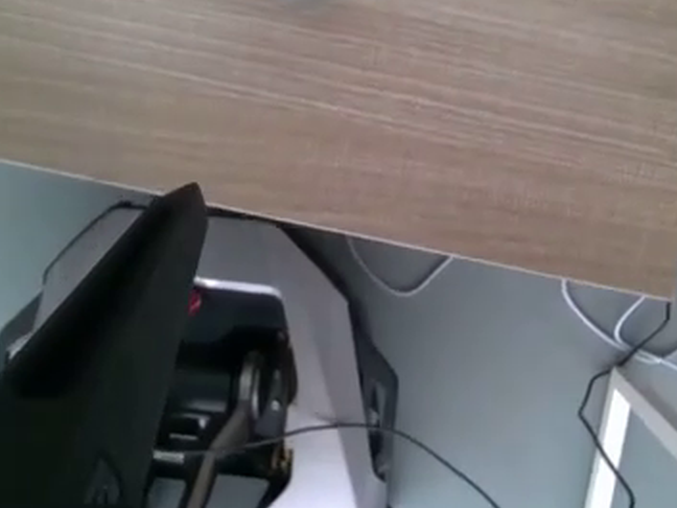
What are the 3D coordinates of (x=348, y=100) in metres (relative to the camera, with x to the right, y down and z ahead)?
(0.006, -0.082, 0.335)

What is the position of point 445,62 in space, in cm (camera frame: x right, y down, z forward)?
(5.7, -10.2, 32.5)

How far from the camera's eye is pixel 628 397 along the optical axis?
0.95 m

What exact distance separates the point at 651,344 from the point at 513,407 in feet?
0.84

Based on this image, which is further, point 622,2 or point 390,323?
point 390,323

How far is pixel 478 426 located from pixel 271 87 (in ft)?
2.87

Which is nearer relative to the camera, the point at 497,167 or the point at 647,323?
the point at 497,167

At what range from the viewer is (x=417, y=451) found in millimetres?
1093

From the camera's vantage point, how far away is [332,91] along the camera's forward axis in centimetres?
33.6

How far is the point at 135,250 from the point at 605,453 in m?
1.11

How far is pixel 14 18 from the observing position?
35.7 centimetres

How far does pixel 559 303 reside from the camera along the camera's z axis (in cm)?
103.6

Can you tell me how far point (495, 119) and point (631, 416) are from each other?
89.1 centimetres

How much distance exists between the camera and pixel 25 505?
0.07 meters

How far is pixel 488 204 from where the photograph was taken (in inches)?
13.01

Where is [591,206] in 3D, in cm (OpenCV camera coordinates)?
(13.5, -2.6, 32.4)

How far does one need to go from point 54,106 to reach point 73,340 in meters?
0.32

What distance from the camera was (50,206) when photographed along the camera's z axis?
45.58 inches

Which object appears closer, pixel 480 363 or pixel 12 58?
pixel 12 58

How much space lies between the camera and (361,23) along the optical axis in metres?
0.33

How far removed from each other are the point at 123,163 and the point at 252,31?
0.333ft
